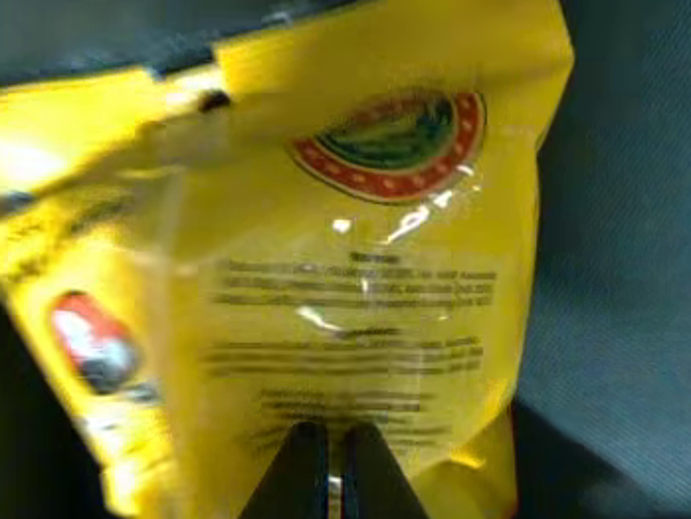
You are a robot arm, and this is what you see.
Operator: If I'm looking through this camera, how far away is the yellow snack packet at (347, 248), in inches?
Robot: It's 3.7 in away.
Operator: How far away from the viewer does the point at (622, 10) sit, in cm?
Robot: I'd say 11.7 cm.
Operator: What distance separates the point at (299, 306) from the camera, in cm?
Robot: I'd say 9.3 cm.
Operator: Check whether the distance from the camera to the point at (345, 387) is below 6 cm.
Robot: No
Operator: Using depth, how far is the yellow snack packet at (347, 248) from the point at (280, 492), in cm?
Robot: It comes to 3.5 cm.
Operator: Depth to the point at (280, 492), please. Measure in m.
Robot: Looks like 0.072 m.
